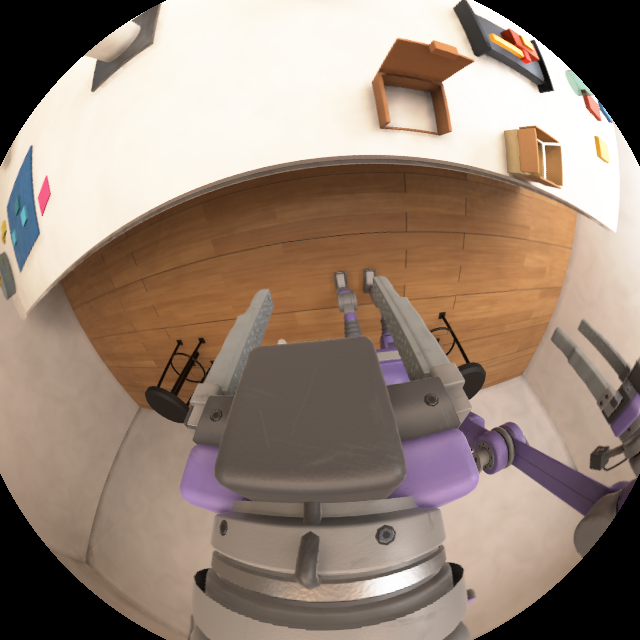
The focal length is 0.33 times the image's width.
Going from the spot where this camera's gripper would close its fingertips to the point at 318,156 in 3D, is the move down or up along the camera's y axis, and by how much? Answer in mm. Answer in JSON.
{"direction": "up", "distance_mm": 293}

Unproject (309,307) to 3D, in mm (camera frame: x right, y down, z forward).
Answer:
(-76, -91, 1553)

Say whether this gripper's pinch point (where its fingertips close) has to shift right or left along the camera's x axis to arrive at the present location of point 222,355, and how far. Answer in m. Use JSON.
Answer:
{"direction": "left", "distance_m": 0.051}

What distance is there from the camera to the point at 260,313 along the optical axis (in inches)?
5.45

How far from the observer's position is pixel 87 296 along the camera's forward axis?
4.632ft

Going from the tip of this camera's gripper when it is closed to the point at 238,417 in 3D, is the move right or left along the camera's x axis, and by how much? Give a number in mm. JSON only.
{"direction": "left", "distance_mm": 16}

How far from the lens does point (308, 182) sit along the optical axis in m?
1.081

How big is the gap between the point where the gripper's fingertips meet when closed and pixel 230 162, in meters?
0.384

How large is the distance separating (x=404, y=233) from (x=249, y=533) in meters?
1.477

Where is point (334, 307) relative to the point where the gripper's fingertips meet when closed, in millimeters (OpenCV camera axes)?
(104, -69, 1387)

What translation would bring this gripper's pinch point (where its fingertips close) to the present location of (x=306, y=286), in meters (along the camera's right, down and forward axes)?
(-0.094, -0.209, 1.294)

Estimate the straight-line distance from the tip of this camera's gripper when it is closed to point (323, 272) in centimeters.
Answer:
127.3

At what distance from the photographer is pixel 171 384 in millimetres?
2122

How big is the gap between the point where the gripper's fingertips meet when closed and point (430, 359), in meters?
0.105

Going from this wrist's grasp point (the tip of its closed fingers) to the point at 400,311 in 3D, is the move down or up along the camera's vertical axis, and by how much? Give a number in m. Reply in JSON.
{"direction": "down", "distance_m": 0.018}

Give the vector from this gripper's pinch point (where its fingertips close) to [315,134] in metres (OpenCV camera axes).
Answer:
(-0.010, -0.334, 0.135)

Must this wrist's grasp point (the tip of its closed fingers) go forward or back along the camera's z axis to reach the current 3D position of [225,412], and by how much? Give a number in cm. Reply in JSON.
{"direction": "back", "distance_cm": 10.7}

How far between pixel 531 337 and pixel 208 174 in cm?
333.1

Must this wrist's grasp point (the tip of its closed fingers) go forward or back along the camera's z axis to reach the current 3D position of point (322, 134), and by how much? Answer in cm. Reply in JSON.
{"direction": "forward", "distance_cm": 13.6}

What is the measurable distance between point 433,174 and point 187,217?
165.0 centimetres
